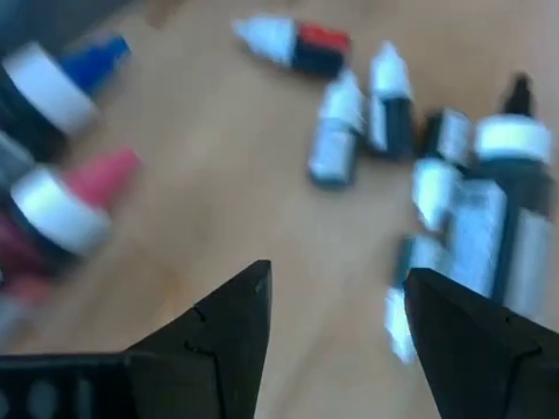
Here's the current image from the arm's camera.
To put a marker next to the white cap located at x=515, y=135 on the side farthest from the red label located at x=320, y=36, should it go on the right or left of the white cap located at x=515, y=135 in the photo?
right
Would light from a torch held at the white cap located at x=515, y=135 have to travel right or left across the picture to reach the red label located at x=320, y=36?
left
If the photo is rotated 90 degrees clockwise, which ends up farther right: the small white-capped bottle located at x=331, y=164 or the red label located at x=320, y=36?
the red label
